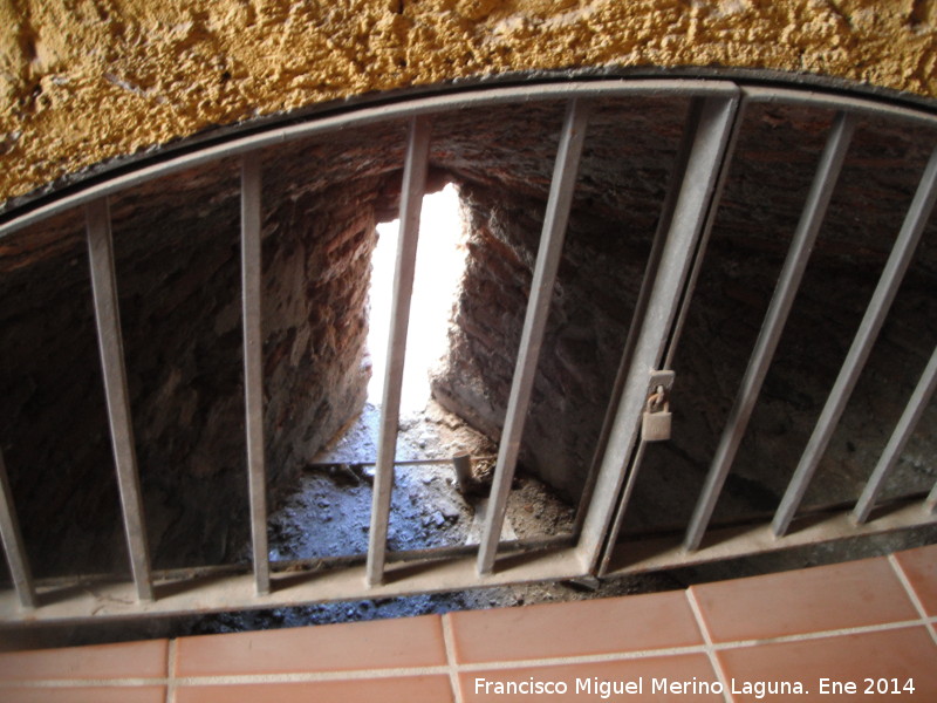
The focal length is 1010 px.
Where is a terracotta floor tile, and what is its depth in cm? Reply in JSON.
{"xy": [316, 648], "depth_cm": 117.3}
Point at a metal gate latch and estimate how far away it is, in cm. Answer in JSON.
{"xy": [657, 414], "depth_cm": 109.7}
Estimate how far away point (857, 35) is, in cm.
97.7
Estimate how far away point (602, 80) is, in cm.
95.3
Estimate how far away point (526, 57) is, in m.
0.936
